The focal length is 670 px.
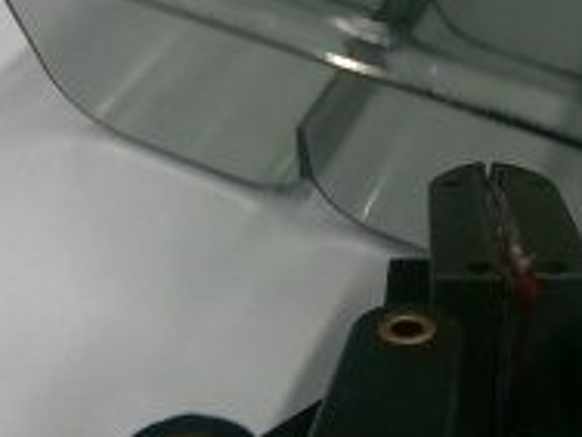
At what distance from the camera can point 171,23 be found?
0.111 m

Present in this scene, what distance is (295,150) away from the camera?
128 mm

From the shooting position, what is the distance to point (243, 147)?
0.439ft

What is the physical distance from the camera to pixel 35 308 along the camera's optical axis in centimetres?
13.6

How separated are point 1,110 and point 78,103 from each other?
0.023 metres

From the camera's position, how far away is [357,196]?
0.131 metres

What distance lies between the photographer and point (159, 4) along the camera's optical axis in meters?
0.110

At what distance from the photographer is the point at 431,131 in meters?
0.101

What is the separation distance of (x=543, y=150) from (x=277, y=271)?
6.2 cm

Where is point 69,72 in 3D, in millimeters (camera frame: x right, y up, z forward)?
(-43, 29, 142)

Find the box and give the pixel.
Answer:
(388, 1)

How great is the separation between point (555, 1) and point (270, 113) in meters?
0.093

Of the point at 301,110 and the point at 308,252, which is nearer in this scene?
the point at 301,110

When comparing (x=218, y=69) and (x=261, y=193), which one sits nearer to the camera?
(x=218, y=69)

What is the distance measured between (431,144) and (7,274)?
0.282 ft

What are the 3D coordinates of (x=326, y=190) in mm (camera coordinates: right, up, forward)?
(7, 5, 132)

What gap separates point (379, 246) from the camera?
0.133m

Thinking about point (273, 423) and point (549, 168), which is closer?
point (549, 168)
